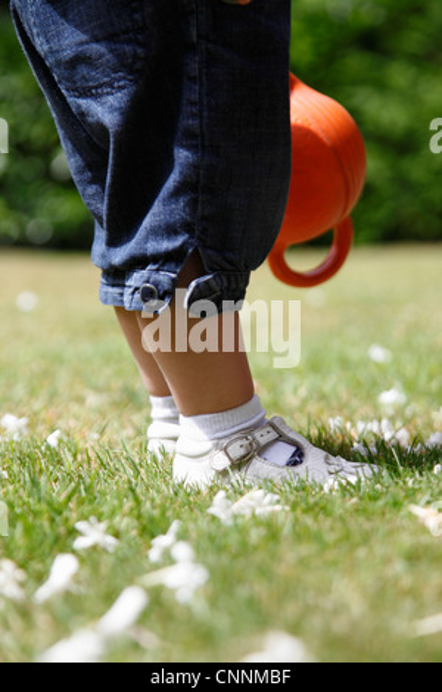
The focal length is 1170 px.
[request] What depth would a depth sensor at the camera report for the rolled jean cuff seen at (165, 287)?
1: 78 centimeters 2: 119 centimeters 3: 181 centimeters 4: 277 centimeters
[reply] 1: 78 centimeters
[request] Along the viewing direction, how far away is the orange watering can?
1: 47 centimeters 2: 25 centimeters 3: 164 centimeters 4: 88 centimeters
[reply] 4: 88 centimeters
[request] Compare the depth of the spot at (128, 165) and the spot at (187, 582). Which is farther?
1: the spot at (187, 582) 2: the spot at (128, 165)
[reply] 2: the spot at (128, 165)
[request] Estimate how far from the lens the spot at (53, 536) is.
1: 38 centimeters 2: 137 centimeters 3: 259 centimeters 4: 72 centimeters
[reply] 4: 72 centimeters
[request] How far is it from the rolled jean cuff seen at (165, 287) over to the orange watering can seen at (320, 183)?
1: 17 centimeters 2: 26 centimeters 3: 8 centimeters 4: 12 centimeters
[reply] 1: 17 centimeters
